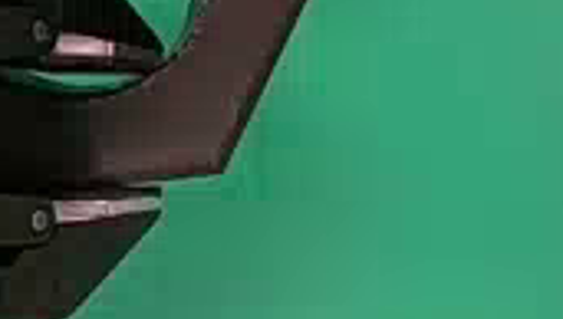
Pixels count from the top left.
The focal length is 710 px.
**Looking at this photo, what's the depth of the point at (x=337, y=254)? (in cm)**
Around 36.2 centimeters.

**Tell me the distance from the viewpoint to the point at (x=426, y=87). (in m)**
Maybe 0.362 meters.

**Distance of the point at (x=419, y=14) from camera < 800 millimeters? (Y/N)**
Y

